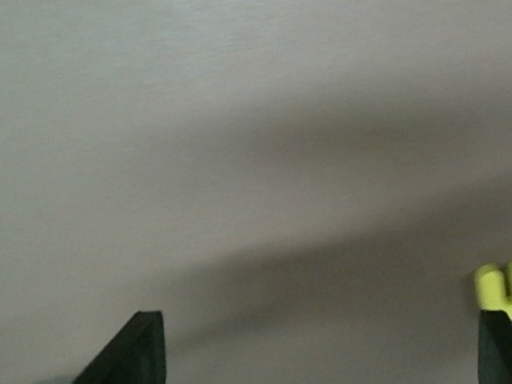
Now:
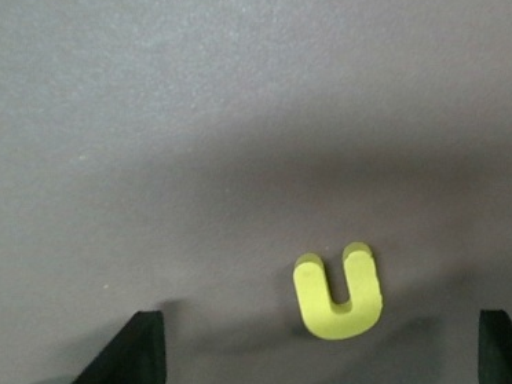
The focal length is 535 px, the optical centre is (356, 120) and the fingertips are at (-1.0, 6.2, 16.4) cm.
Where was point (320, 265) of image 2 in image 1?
[499, 273]
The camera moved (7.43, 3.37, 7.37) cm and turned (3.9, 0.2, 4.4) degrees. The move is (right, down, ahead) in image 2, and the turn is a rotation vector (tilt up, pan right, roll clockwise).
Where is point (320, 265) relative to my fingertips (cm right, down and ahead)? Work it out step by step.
Match in image 1: (499, 273)
Lens distortion: small
Without the rotation = (499, 273) rotated by (-3.9, -0.2, -4.4) degrees = (513, 301)
Disparity in x = 513 - 320 = 193 px
Pixels from centre = 513 - 356 = 157 px
Depth = (focal length × move right - pixels from centre × move ahead) / disparity = (535 × 7.43 - 157 × 7.37) / 193 = (3975.05 - 1157.09) / 193 = 2817.96 / 193 = 14.6 cm
Right of the camera = (x - centre x) × depth / focal length = (320 - 356) × 14.6 / 535 = -1.0 cm
Down from the camera = (y - centre y) × depth / focal length = (265 - 120) × 14.6 / 535 = 4.0 cm
Offset = (right, down, depth) - fingertips = (-1.0, 4.0, 14.6) - (-1.0, 6.2, 16.4) = (0.0, -2.2, -1.8) cm
If I closed now, would that point be between the fingertips? no
